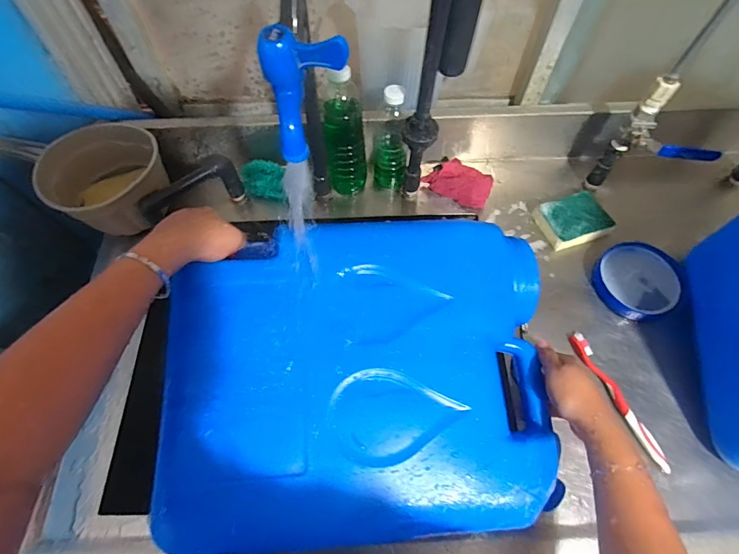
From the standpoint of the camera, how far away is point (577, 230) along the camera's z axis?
641 millimetres

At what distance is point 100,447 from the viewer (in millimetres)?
527

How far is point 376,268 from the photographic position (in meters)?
0.43

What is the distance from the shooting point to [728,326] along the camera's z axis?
512mm

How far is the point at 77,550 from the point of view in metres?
0.47

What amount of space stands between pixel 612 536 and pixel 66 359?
46.5 cm

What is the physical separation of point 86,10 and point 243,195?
379 millimetres

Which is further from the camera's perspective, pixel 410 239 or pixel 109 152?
pixel 109 152

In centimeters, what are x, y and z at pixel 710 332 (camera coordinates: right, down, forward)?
(44.1, 7.1, 53.8)

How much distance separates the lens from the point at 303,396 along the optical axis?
14.95 inches

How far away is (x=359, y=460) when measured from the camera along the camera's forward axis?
370 mm

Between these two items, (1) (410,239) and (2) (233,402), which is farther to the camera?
(1) (410,239)

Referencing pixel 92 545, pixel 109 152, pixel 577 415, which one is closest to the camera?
pixel 577 415

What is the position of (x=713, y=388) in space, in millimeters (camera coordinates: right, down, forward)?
(432, 140, 524)

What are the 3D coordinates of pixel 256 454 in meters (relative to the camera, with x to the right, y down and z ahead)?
(-0.101, 0.158, 0.361)

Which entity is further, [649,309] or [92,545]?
[649,309]

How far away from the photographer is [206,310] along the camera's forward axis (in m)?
0.40

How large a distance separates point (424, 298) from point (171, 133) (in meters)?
0.52

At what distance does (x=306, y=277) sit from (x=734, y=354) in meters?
0.52

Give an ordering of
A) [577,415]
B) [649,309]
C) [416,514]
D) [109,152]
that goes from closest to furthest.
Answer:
1. [416,514]
2. [577,415]
3. [649,309]
4. [109,152]

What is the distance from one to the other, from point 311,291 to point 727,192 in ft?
2.54

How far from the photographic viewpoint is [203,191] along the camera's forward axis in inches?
27.72

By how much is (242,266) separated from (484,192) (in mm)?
416
